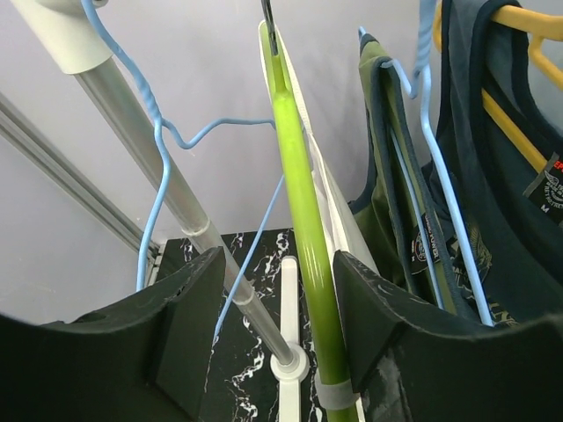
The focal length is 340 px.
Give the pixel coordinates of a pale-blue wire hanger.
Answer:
(164, 176)

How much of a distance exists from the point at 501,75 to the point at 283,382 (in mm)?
466

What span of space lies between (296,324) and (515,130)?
417mm

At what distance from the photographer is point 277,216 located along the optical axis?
683 millimetres

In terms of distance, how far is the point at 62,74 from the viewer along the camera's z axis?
0.445 m

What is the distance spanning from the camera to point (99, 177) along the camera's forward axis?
1.997 ft

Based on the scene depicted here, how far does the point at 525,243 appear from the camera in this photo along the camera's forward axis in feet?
0.946

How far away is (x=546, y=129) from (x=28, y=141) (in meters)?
0.635

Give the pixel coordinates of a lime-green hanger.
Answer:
[299, 202]

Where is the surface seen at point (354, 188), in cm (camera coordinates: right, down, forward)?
(12.4, -4.5, 59.7)

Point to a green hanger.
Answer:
(295, 176)

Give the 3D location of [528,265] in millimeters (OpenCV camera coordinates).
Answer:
(212, 44, 292)

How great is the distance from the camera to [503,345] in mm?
43

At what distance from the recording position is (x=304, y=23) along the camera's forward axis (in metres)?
0.376

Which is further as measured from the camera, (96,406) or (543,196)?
(543,196)

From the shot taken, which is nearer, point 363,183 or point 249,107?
point 249,107

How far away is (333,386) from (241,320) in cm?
51.4

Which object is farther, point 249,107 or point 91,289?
point 91,289

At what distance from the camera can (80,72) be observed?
6.16 inches

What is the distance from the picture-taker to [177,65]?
425 millimetres
